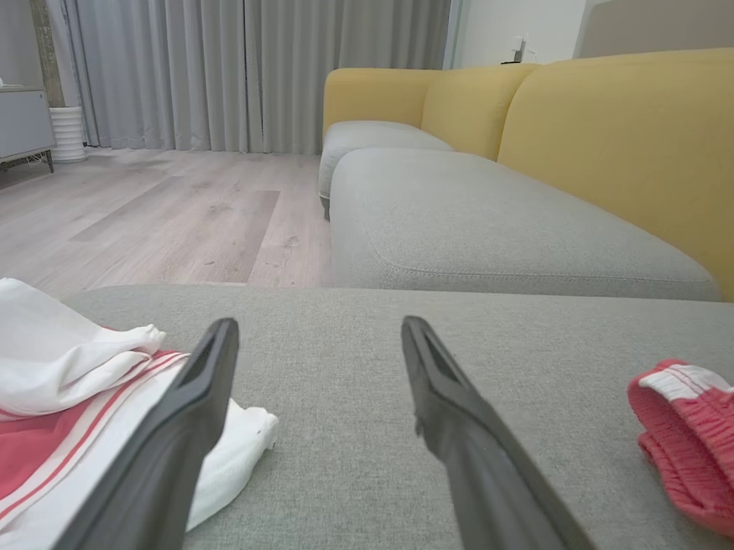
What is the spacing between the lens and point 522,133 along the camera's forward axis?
1.454 meters

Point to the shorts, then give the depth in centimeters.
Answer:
(731, 450), 17.6 centimeters

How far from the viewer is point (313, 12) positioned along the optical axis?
3236 mm

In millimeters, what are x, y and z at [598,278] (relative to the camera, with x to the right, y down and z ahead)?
(331, 6, 624)

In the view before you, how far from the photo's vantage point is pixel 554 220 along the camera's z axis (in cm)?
75.2

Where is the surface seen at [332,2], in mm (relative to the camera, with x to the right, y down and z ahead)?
(-269, -2101, 3230)

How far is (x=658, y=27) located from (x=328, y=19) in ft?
8.502

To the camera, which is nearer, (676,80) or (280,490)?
(280,490)

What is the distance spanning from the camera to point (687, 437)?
0.203 meters

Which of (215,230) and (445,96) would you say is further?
(445,96)

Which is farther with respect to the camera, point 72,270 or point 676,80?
point 72,270

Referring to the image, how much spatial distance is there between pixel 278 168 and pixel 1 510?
301.1 centimetres

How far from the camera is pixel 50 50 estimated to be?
2.527 meters

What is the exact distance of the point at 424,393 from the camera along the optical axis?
0.280 feet

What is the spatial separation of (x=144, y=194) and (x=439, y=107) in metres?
1.674

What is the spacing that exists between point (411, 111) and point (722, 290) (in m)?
2.338

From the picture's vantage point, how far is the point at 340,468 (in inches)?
8.27

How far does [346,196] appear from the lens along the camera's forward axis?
108.3 centimetres
